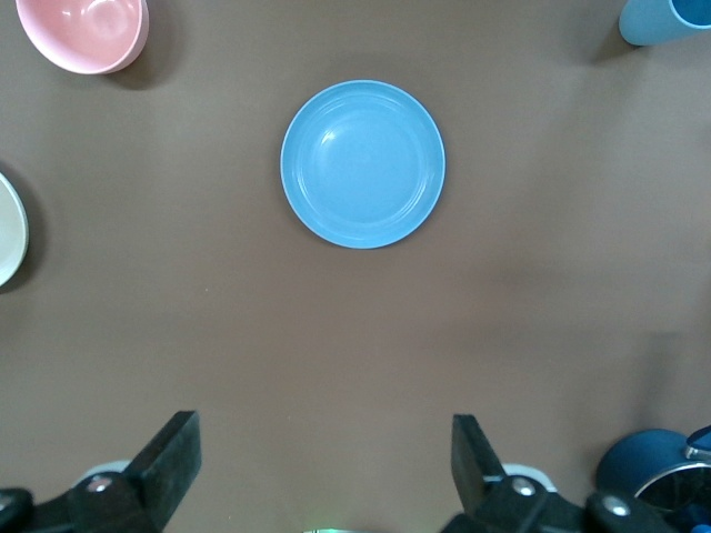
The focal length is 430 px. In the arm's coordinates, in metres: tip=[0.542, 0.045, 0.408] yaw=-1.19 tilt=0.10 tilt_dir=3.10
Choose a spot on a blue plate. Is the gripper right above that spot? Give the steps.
Blue plate: at (362, 163)
Going straight down, the gripper lands at: (359, 250)
Offset right in the image: about 0.005 m
Offset up in the image: about 0.110 m
Image right, in the arm's axes = (cos(yaw), sin(yaw)) = (cos(-1.19), sin(-1.19)) = (0.372, -0.928)
Image up, in the arm's axes = (-sin(yaw), cos(yaw)) = (0.928, 0.372)
Move = offset right * image right + offset up * image up = 0.005 * (0.372, -0.928) + 0.110 * (0.928, 0.372) = (0.104, 0.036) m
Target = tip + move = (0.542, 0.045) + (0.104, 0.036) = (0.646, 0.081) m
Length of the move = sqrt(0.104^2 + 0.036^2) = 0.110 m
Lined up (within 0.02 m)? 0.110 >= 0.02, so no
